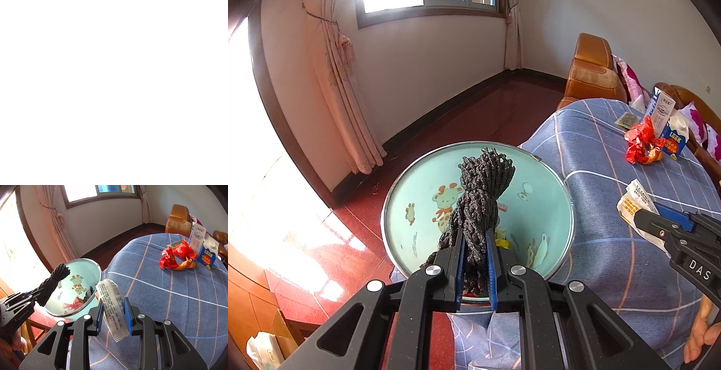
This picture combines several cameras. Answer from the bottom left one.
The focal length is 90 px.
- Tell me the distance between the camera and the spot at column 153, row 210. Measure in centimeters. Use a full sentence.
- The spot at column 153, row 210 has a depth from the camera of 168.8 cm.
- I'm wondering how far the red wrapper at column 176, row 256 is from the checked blue table cover at column 163, row 293. Measure in centimeters. Use a full sentence.
- The Euclidean distance from the checked blue table cover at column 163, row 293 to the red wrapper at column 176, row 256 measures 17.2 cm.
- What's the distance to the red wrapper at column 176, row 256 from the camera position, in centimeters? Use a full sentence.
- The distance from the camera to the red wrapper at column 176, row 256 is 24.0 cm.
- What distance separates the spot at column 99, row 217 from the white wrapper at column 112, row 299, in centimeters? Use a full sentence.
- Going straight from the spot at column 99, row 217 to the white wrapper at column 112, row 299 covers 141.3 cm.
- Determine whether the checked blue table cover at column 163, row 293 or the white wrapper at column 112, row 299 is closer to the camera. Use a full sentence.
- For the checked blue table cover at column 163, row 293 versus the white wrapper at column 112, row 299, closer to the camera is the white wrapper.
- What distance is the spot at column 81, row 229 from the camera at, in centimeters? Use a full sentence.
- The distance from the camera to the spot at column 81, row 229 is 102.6 cm.
- Estimate the distance from the camera to the spot at column 99, row 217. Measure in centimeters. Use a full sentence.
- In this image, the depth of the spot at column 99, row 217 is roughly 111.7 cm.
